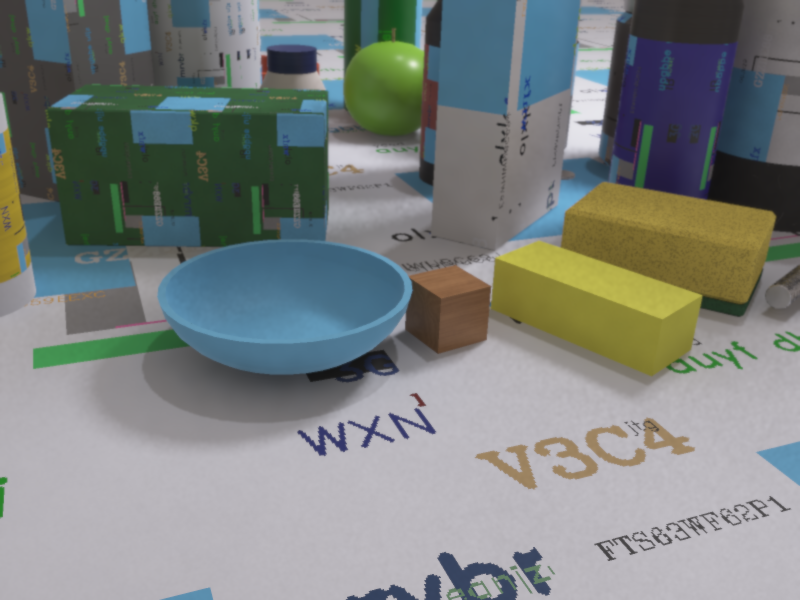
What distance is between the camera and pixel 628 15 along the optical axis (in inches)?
21.81

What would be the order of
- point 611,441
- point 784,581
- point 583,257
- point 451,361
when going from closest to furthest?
point 784,581 → point 611,441 → point 451,361 → point 583,257

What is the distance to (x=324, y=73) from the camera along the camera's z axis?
0.908 metres

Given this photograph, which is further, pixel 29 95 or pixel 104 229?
pixel 29 95

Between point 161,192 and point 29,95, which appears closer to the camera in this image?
point 161,192

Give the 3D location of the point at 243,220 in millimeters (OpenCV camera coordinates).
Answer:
(-81, -41, 427)

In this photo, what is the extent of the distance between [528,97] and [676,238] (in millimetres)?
111

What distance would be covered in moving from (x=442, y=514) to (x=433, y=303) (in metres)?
0.105

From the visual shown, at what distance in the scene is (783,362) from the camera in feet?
1.109

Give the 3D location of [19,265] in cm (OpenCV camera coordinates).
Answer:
(-16.5, -1.5, 35.6)

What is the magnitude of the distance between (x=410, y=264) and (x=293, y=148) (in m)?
0.083

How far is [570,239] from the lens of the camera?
15.86 inches

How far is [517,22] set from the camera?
393 mm

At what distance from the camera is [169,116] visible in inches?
15.85

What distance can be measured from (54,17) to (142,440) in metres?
0.274

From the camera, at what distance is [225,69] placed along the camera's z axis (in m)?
0.520

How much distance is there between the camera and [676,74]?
0.433 metres
